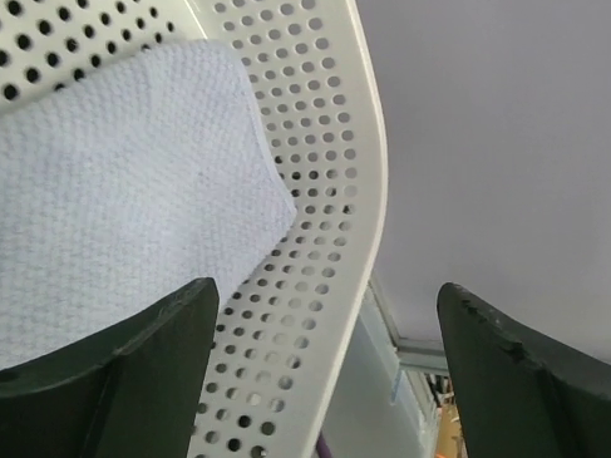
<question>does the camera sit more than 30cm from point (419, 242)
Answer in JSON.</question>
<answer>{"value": true}</answer>
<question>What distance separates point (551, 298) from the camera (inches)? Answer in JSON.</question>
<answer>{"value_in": 18.8}</answer>
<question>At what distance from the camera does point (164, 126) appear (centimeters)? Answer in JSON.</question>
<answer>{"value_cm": 24.2}</answer>
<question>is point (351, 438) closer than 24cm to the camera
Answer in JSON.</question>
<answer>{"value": false}</answer>
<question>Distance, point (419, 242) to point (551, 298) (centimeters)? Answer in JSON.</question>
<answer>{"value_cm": 14.6}</answer>
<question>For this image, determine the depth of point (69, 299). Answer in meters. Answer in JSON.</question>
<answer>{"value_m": 0.208}</answer>
